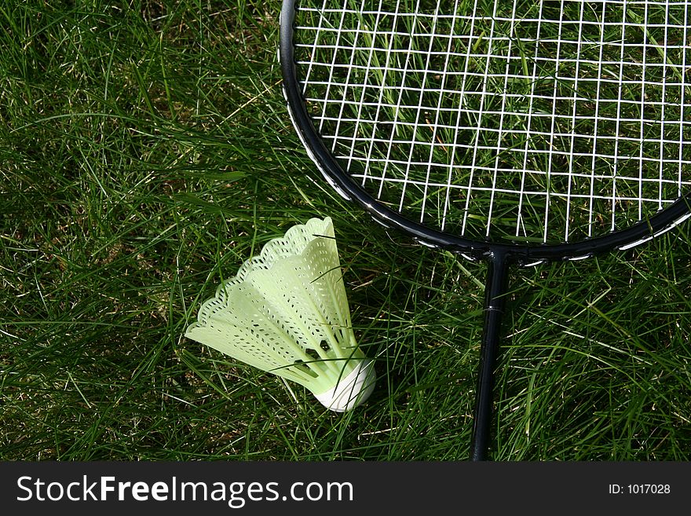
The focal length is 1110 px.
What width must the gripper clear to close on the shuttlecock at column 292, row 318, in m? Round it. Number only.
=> 0.06
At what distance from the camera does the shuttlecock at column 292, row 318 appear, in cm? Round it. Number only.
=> 46
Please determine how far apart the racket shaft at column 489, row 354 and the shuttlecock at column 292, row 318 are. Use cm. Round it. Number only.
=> 8
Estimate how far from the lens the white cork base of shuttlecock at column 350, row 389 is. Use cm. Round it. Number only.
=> 47
